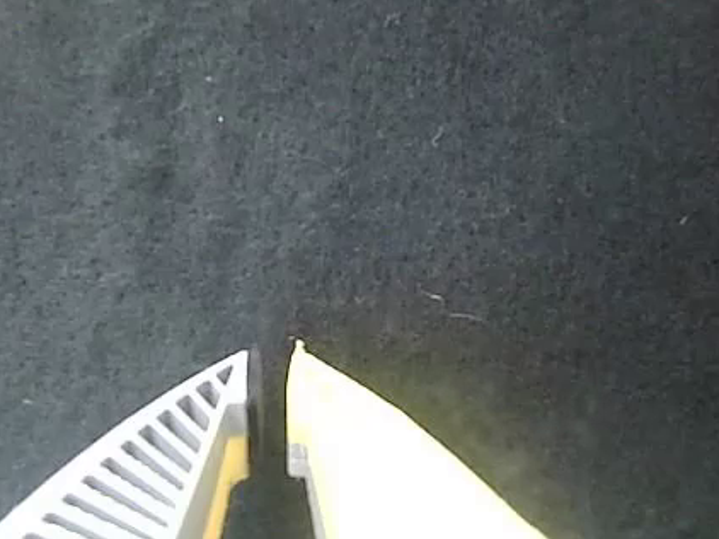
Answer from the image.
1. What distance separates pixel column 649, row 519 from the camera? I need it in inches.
That's 5.4 inches.
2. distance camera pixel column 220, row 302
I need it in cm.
I'd say 13.7 centimeters.
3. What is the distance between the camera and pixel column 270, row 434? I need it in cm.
13.0 centimeters from the camera.
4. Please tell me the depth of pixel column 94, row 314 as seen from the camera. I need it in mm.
Maybe 136 millimeters.
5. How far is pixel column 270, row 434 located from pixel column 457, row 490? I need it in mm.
Around 46 millimeters, point to point.
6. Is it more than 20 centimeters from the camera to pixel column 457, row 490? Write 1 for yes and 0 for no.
0
